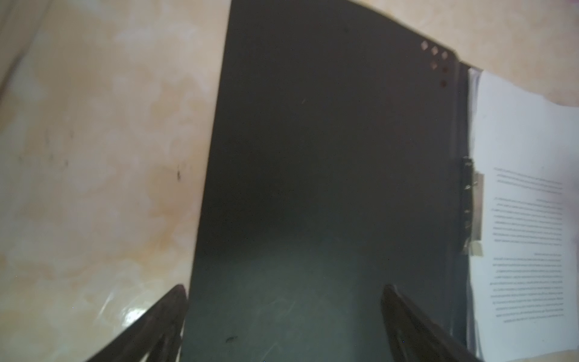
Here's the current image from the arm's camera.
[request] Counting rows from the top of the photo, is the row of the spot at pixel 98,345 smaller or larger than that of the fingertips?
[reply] Larger.
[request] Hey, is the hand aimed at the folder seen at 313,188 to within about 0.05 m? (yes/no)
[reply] Yes.
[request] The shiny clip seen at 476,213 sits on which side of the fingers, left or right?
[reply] right
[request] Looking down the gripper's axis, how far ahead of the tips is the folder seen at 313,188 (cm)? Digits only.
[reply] 7.8
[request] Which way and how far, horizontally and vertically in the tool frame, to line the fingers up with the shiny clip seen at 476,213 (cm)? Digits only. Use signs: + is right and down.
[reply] [21.4, 4.2]
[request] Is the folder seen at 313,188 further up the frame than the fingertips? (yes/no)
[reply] Yes.
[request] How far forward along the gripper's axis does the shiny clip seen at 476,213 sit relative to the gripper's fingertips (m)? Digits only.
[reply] 0.119
